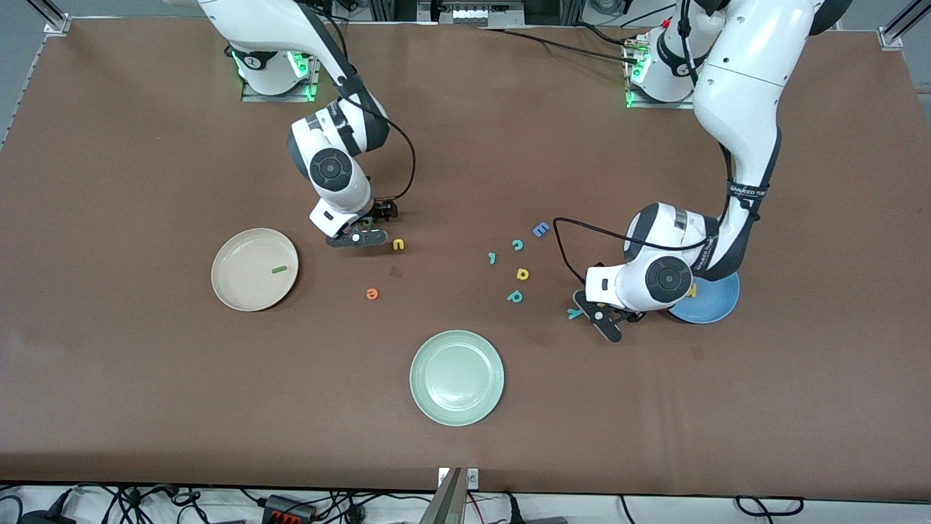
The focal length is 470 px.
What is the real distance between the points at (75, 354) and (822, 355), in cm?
164.6
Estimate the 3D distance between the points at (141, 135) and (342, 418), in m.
0.907
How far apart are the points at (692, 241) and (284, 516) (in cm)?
89.7
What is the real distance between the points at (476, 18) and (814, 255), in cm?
174.8
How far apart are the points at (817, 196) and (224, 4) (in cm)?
131.8
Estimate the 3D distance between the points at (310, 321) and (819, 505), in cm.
112.6
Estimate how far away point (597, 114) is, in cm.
125.0
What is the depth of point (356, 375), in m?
1.033
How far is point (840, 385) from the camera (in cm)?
102.7
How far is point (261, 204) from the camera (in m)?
1.166
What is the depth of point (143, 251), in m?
1.128
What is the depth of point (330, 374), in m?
1.033
